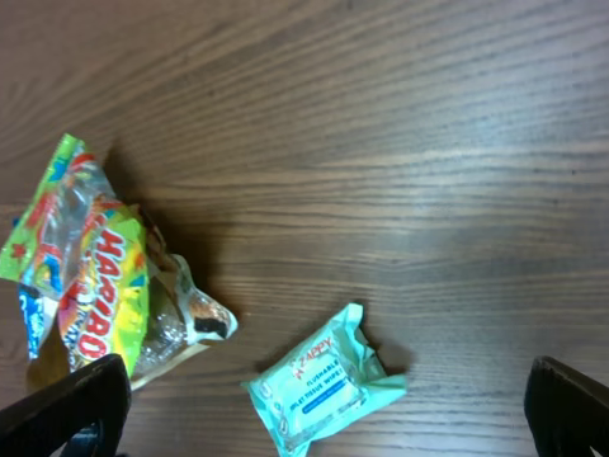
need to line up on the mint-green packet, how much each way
0.0 inches right, 5.7 inches down
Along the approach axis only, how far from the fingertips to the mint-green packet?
5.5 inches
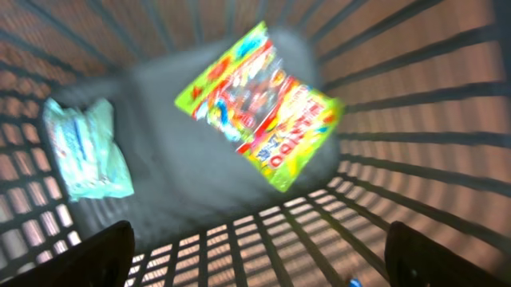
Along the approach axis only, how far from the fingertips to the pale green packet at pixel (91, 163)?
7.1 inches
